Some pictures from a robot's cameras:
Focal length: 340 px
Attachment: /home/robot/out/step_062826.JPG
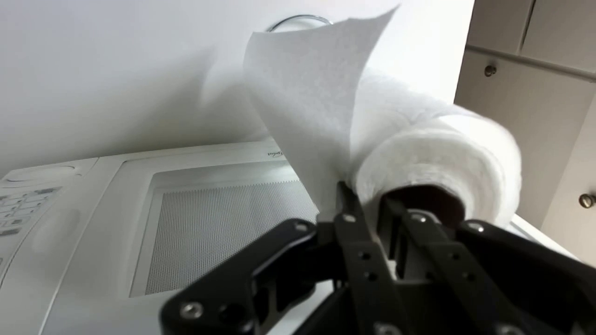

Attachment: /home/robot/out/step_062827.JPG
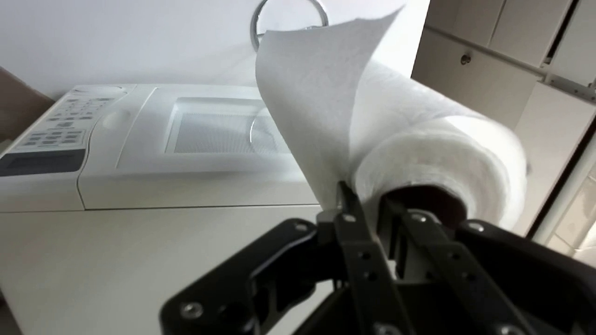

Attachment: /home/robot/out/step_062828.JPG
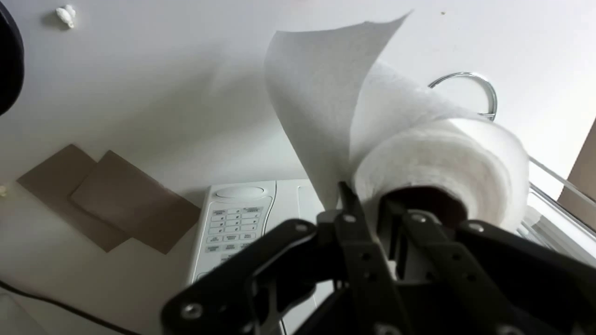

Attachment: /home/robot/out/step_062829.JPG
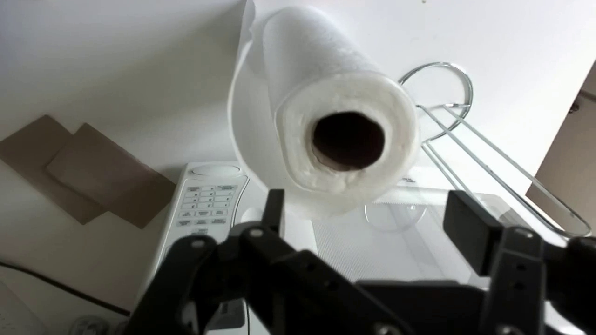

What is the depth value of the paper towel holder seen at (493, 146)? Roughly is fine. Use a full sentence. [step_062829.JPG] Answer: Seen from the camera, the paper towel holder seen at (493, 146) lies at a depth of 53 centimeters.
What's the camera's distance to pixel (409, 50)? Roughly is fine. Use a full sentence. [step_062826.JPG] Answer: The distance from the camera to pixel (409, 50) comes out to 47 centimeters.
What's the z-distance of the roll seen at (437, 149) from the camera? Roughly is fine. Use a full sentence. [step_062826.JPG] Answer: The range from the camera to the roll seen at (437, 149) is 14 centimeters.
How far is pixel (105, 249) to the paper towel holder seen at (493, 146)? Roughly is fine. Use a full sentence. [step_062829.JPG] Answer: The distance separating pixel (105, 249) and the paper towel holder seen at (493, 146) is roughly 65 centimeters.
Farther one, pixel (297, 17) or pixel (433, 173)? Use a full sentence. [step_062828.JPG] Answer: In terms of distance to the camera, between pixel (297, 17) and pixel (433, 173) the larger belongs to pixel (297, 17).
